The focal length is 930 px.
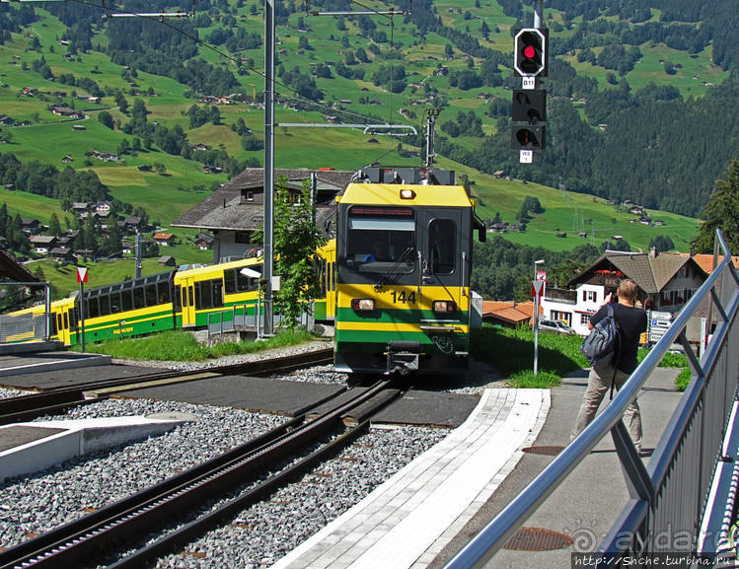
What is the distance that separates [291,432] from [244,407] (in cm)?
165

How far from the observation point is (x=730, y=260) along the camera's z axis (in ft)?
21.6

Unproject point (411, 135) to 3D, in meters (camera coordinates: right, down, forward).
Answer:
(1.37, -4.80, 30.03)

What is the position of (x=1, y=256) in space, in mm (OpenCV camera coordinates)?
(-9594, -720, 24312)

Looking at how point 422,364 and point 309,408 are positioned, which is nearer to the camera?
point 309,408

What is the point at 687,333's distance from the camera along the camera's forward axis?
4.53 m

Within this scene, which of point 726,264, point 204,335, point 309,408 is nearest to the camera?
point 726,264

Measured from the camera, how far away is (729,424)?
597 centimetres

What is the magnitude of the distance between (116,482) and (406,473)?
97.2 inches

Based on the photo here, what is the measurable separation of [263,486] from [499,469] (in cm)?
215

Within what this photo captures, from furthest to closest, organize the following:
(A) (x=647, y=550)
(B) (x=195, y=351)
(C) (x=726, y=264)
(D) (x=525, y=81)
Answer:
(B) (x=195, y=351), (D) (x=525, y=81), (C) (x=726, y=264), (A) (x=647, y=550)

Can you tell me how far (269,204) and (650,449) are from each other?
20.9 meters

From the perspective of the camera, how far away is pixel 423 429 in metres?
10.8

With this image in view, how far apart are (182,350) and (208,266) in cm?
1503

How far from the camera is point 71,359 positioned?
17.1 m

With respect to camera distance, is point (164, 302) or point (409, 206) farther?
point (164, 302)

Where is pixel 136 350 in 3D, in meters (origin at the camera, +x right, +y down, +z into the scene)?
(-5.34, 1.52, 21.39)

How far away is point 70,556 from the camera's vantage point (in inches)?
222

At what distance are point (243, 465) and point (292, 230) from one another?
1838cm

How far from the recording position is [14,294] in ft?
72.5

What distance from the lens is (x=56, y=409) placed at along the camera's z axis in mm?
11273

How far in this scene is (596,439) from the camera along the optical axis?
101 inches
